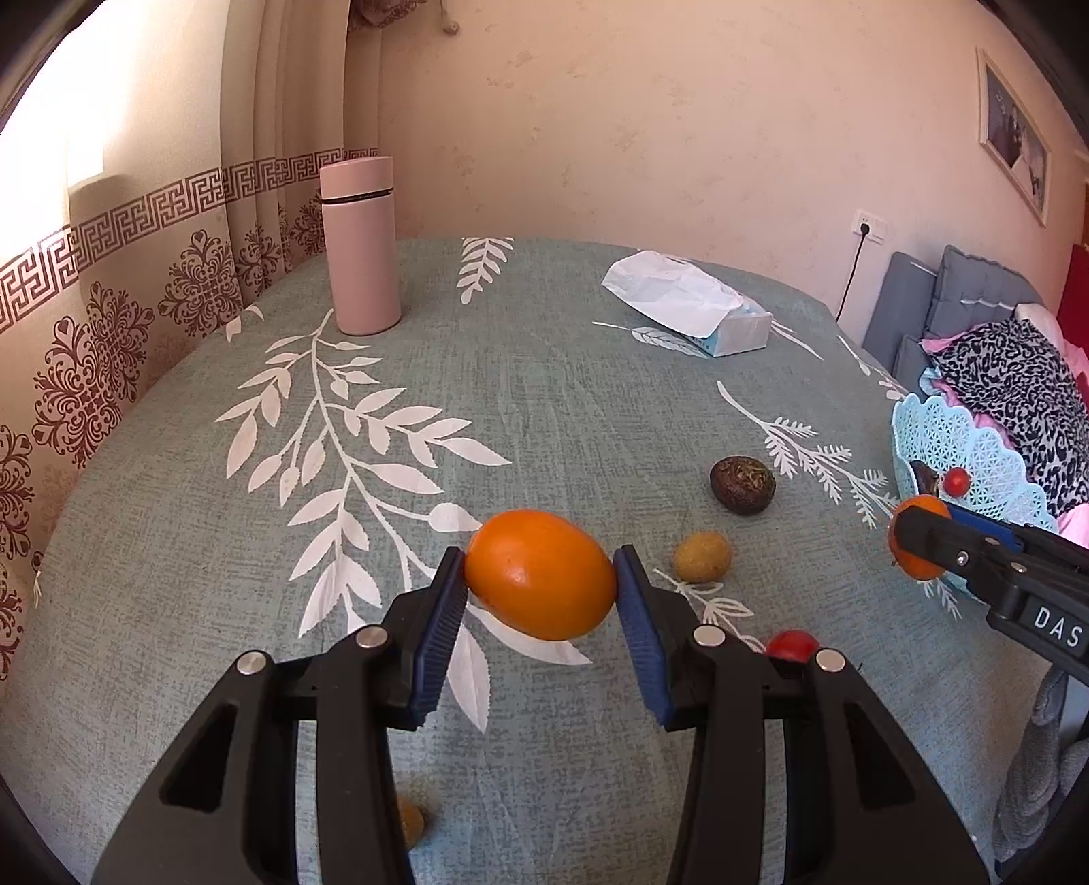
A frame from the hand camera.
**Question:** If the arm swaps the places of the orange-yellow fruit near (535, 570) and the pink flask near (357, 188), which way does the pink flask near (357, 188) travel in the image, left or right?
**Answer:** Right.

**Question:** Of the pink flask near (357, 188) and the orange-yellow fruit near (535, 570), how many sit further right in the photo than the orange-yellow fruit near (535, 570): none or one?
**Answer:** None.

**Question:** Which of the pink flask near (357, 188) or the orange-yellow fruit near (535, 570) would a wiper moving downward from the image's top border reach sooner?
**Answer:** The pink flask.

